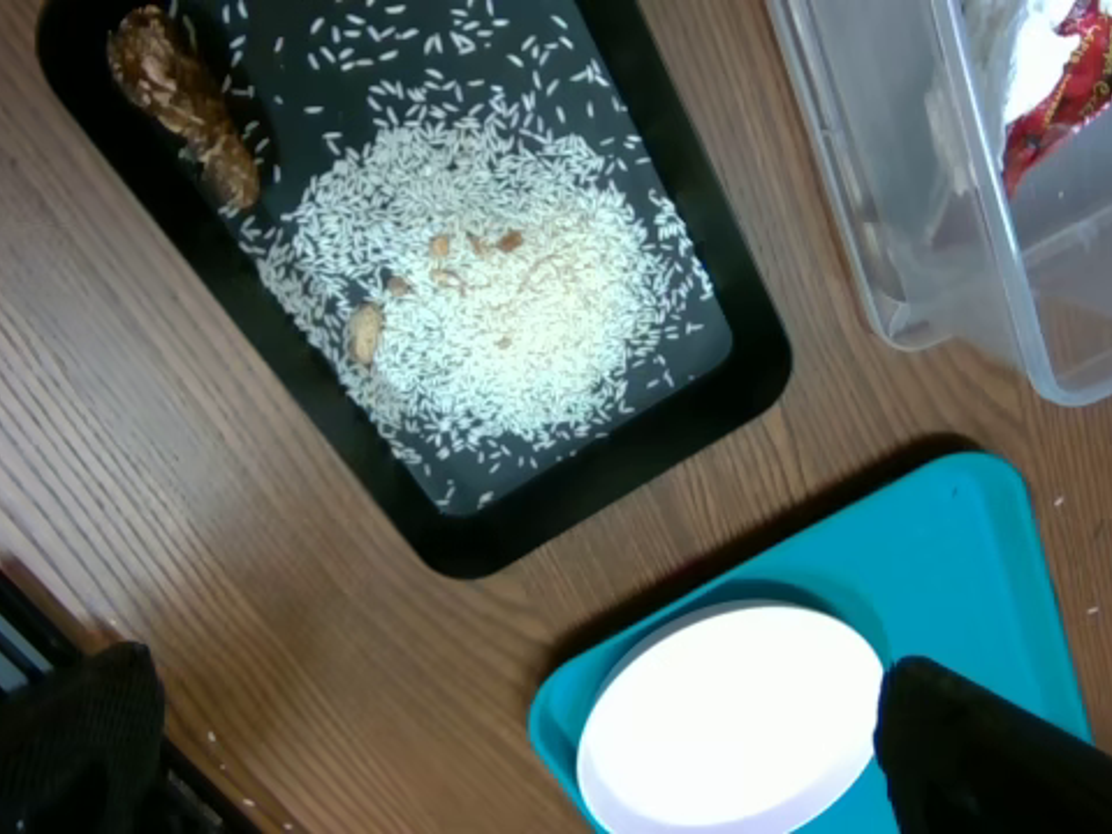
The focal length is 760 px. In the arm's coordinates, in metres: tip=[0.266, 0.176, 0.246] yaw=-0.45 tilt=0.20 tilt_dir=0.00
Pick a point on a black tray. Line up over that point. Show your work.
Black tray: at (466, 545)
Spot straight below the gripper: (421, 291)
Offset right in the picture: about 0.017 m
Offset up in the picture: about -0.123 m
Picture right, in the arm's axes = (cos(yaw), sin(yaw)) = (cos(-0.45), sin(-0.45)) = (0.900, -0.435)
Picture up, in the arm's axes = (-sin(yaw), cos(yaw)) = (0.435, 0.900)
Move = offset right * picture right + offset up * picture up = 0.017 * (0.900, -0.435) + (-0.123) * (0.435, 0.900) = (-0.038, -0.118) m
Target = tip + move = (0.266, 0.176) + (-0.038, -0.118) = (0.228, 0.058) m
Length of the move = sqrt((-0.038)^2 + (-0.118)^2) = 0.124 m
Lined up before moving (within 0.02 m)? 0.124 >= 0.02, so no
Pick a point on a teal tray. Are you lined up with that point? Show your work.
Teal tray: at (920, 564)
Spot straight below the gripper: (421, 291)
Offset right in the picture: about 0.280 m
Offset up in the picture: about -0.165 m
Picture right, in the arm's axes = (cos(yaw), sin(yaw)) = (cos(-0.45), sin(-0.45)) = (0.900, -0.435)
Picture up, in the arm's axes = (-sin(yaw), cos(yaw)) = (0.435, 0.900)
Move = offset right * picture right + offset up * picture up = 0.280 * (0.900, -0.435) + (-0.165) * (0.435, 0.900) = (0.180, -0.270) m
Target = tip + move = (0.266, 0.176) + (0.180, -0.270) = (0.446, -0.094) m
Length of the move = sqrt(0.180^2 + (-0.270)^2) = 0.324 m
Lined up (within 0.02 m)? 0.324 >= 0.02, so no
